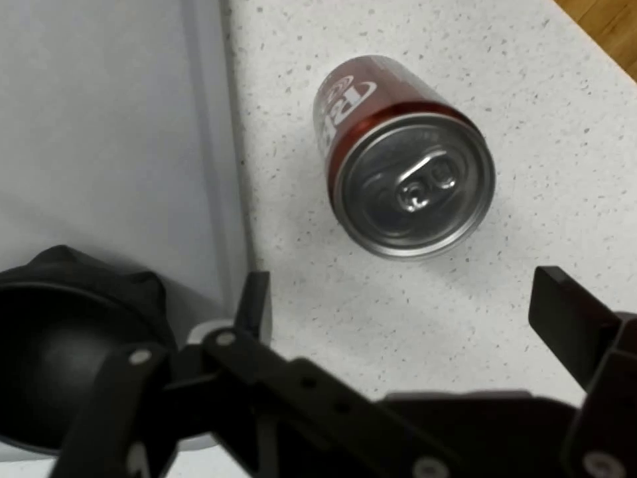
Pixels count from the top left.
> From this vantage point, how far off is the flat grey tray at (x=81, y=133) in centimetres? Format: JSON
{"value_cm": 24.4}
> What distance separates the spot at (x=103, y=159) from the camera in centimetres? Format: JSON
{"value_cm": 25.2}
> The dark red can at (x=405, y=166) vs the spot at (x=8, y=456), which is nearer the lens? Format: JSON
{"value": "dark red can at (x=405, y=166)"}
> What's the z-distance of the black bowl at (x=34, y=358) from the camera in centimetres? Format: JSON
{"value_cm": 27.8}
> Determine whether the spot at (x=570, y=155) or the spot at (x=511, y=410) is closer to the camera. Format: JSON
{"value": "spot at (x=511, y=410)"}
